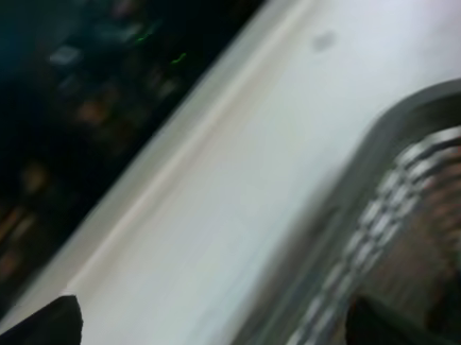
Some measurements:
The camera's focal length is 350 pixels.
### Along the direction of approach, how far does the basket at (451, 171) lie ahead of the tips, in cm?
The basket at (451, 171): 25.7 centimetres.

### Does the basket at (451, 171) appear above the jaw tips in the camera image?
Yes.

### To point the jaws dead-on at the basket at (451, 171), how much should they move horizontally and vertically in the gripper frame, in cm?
Move 23.9 centimetres to the right and 6.4 centimetres down.

